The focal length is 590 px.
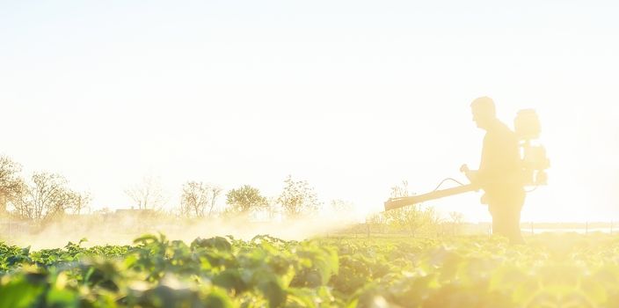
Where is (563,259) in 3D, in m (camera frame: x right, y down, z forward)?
(1.88, 0.78, 4.38)

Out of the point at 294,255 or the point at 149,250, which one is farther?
the point at 149,250

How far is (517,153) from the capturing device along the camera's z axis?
8.78m

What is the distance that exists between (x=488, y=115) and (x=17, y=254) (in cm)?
665

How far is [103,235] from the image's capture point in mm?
52312

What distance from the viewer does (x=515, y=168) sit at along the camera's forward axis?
28.5 ft

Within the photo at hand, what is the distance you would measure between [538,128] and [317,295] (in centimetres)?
717

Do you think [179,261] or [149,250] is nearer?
[179,261]

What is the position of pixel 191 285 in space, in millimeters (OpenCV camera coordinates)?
(-277, 307, 1382)

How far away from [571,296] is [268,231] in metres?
49.9

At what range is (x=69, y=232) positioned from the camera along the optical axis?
181 feet

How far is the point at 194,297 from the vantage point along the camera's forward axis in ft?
4.24

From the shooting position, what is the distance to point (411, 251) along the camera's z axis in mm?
5941

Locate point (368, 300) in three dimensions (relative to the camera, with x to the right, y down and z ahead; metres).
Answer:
(0.23, 0.57, 2.28)

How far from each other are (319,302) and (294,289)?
0.23m

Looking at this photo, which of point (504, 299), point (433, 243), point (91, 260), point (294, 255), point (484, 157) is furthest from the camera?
point (484, 157)

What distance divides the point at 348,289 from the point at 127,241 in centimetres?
3586

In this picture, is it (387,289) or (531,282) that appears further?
(387,289)

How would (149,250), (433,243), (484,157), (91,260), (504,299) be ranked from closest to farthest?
(91,260), (504,299), (149,250), (433,243), (484,157)

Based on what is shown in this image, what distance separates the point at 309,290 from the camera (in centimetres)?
230

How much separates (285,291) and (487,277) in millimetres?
927

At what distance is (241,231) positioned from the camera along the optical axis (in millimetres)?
51000

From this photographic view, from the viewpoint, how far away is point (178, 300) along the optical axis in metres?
1.24
